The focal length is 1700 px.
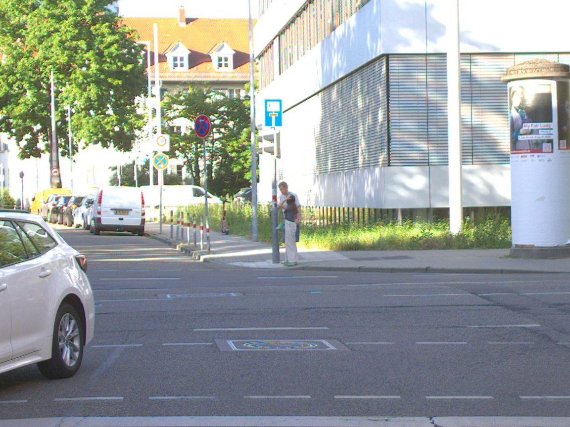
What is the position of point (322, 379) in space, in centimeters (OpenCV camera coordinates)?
(31, 135, 1382)

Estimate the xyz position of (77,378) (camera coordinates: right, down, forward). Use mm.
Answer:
(-1726, 1363, 14145)

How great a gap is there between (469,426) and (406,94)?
35.9 meters

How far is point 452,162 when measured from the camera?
47133 mm

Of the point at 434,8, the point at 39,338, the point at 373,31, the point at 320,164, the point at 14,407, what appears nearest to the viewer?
the point at 14,407

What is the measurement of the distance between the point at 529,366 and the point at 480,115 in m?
32.6

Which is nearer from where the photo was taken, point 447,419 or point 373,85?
point 447,419

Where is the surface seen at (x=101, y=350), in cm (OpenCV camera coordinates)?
(-157, 116, 1454)

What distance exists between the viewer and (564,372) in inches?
574

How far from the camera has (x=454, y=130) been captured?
47.1 meters

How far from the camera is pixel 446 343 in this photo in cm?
1691

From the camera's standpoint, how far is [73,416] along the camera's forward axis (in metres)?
11.7

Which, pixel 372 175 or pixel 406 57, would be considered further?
pixel 372 175

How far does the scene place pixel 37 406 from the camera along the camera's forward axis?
1240 centimetres

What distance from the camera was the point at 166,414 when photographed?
11.8 meters

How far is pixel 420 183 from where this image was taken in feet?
154

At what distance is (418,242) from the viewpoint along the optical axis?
4070cm

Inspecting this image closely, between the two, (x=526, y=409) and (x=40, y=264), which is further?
(x=40, y=264)

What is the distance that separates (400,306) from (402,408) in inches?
387

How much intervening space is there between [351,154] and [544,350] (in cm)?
4310

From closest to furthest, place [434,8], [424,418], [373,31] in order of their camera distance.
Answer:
[424,418], [434,8], [373,31]

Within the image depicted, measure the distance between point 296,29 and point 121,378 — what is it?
66162 millimetres

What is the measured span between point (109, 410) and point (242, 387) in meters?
1.56
